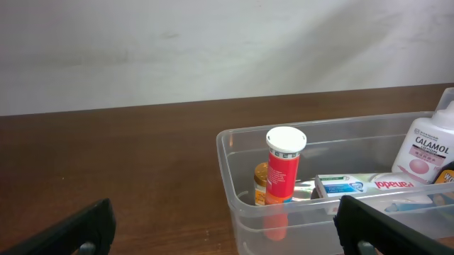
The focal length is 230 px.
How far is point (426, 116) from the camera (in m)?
0.317
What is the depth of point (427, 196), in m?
0.213
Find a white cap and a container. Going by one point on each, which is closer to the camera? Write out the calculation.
White cap: at (286, 139), depth: about 20.2 cm
Container: at (353, 144), depth: about 33.4 cm
Compare the depths: 20.2 < 33.4
Closer: white cap
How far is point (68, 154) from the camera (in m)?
0.429
